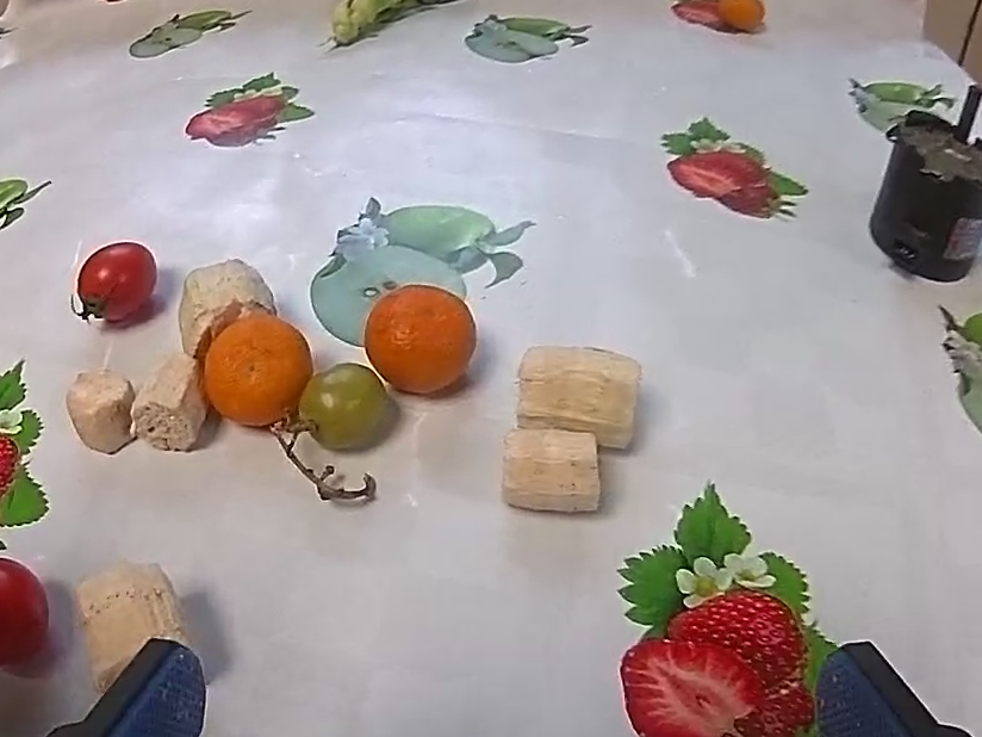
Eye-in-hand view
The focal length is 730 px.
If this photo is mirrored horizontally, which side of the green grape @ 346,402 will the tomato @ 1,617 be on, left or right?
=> right
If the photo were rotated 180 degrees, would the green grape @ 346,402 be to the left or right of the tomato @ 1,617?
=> left
